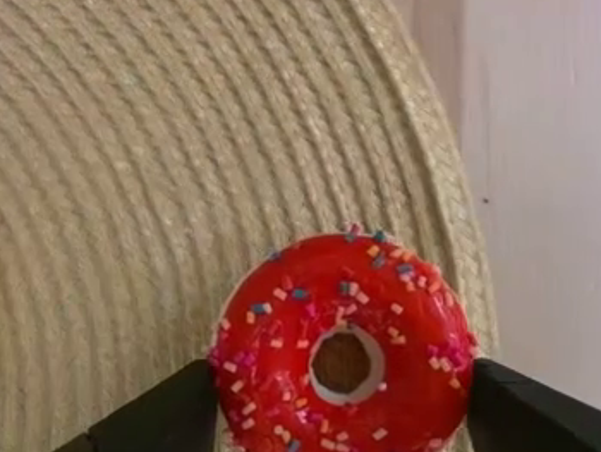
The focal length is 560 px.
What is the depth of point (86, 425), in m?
0.115
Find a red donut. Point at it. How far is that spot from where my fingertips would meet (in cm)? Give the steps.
Where the fingertips would meet: pixel (354, 388), depth ≈ 10.9 cm
Red donut: pixel (342, 442), depth ≈ 9.7 cm
Forward = object depth - fingertip depth = 9.7 - 10.9 = -1.2 cm
Right of the fingertips ≈ -0.3 cm
Down from the fingertips ≈ 0.7 cm
Distance = √(forward² + right² + down²) = √((-1.2)² + (-0.3)² + 0.7²) = 1.4 cm
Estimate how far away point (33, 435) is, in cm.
11.4
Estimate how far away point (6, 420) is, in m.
0.115
